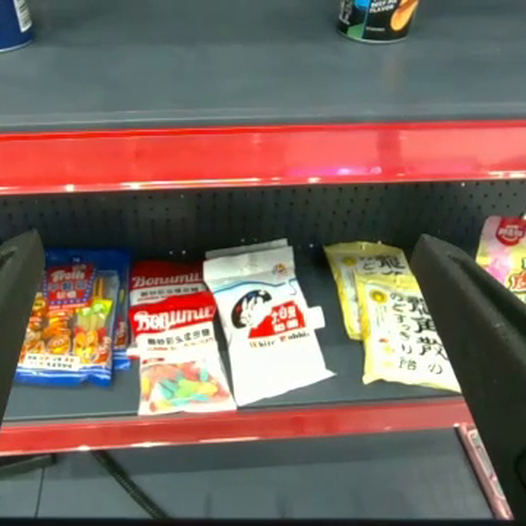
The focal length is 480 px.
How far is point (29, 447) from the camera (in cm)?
62.2
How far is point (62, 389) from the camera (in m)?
0.63
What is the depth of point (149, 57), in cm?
40.0
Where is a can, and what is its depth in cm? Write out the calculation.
Position in the image: (366, 28)
Endpoints: (339, 21), (411, 21)
Apparent size = 411 − 339 = 72 px
Actual size ≈ 6.1 cm
Distance = focal length × actual size / apparent size = 480 × 6.1 / 72 = 40.7 cm
